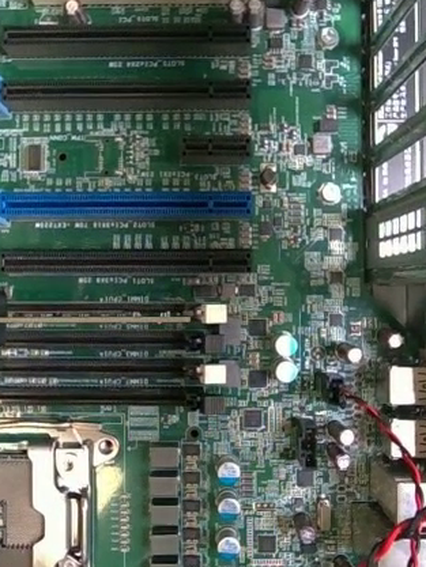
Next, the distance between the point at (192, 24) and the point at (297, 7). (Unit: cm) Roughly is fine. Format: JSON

{"answer_cm": 4}

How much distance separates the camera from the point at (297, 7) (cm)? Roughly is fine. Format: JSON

{"answer_cm": 20}

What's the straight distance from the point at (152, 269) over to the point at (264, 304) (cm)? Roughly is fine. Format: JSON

{"answer_cm": 4}

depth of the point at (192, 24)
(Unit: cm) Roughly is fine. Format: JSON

{"answer_cm": 19}

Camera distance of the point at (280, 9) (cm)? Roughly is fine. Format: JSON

{"answer_cm": 20}

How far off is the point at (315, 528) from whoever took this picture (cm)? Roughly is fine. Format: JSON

{"answer_cm": 20}

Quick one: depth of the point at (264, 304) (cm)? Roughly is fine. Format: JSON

{"answer_cm": 20}

